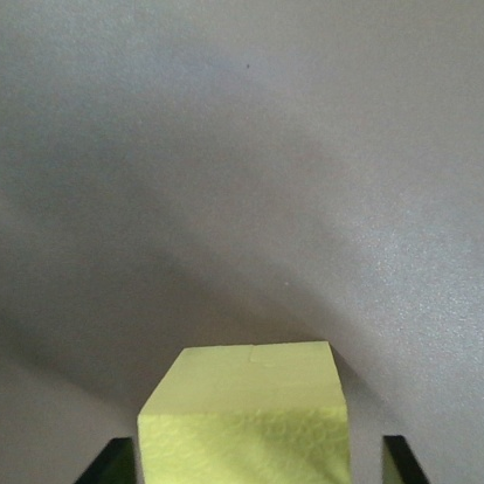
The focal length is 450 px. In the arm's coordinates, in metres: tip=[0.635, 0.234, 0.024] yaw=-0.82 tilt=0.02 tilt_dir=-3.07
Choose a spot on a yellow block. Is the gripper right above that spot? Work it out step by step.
Yellow block: pixel (250, 456)
Where the gripper would land: (259, 447)
Error right in the image ≈ 0.000 m
Error up in the image ≈ 0.018 m
Image right, in the arm's axes = (cos(yaw), sin(yaw)) = (cos(-0.82), sin(-0.82)) = (0.682, -0.731)
Image up, in the arm's axes = (-sin(yaw), cos(yaw)) = (0.731, 0.682)
Move = error right · image right + error up · image up = 0.000 · (0.682, -0.731) + 0.018 · (0.731, 0.682) = (0.013, 0.012) m
New position = tip + move = (0.635, 0.234) + (0.013, 0.012) = (0.648, 0.246) m
Length of the move = √(0.013² + 0.012²) = 0.018 m
Lined up (within 0.02 m)? 0.018 < 0.02, so yes
